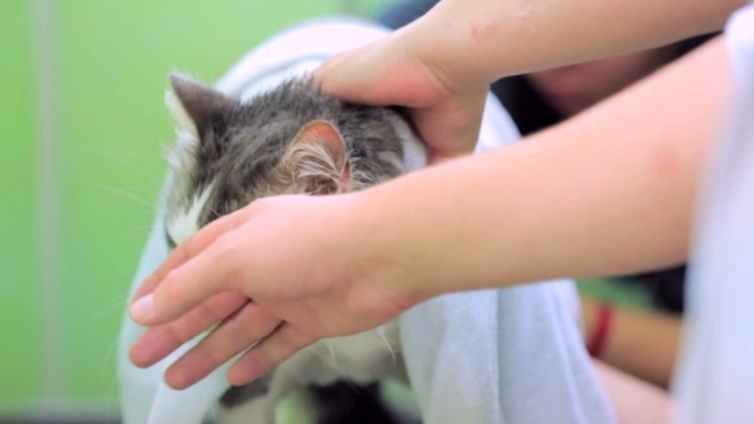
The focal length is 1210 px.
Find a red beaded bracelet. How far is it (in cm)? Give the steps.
Pixel: (601, 331)
Opposite edges: (593, 356), (607, 304)
Span in pixels = √((607 − 593)² + (356 − 304)²) = 54 px
True span ≈ 5.0 cm
Depth = focal length × true span ÷ span in pixels = 1210 × 5.0 ÷ 54 = 112.0 cm
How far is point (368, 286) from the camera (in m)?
0.608
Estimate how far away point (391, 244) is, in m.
0.573
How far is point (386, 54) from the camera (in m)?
0.775
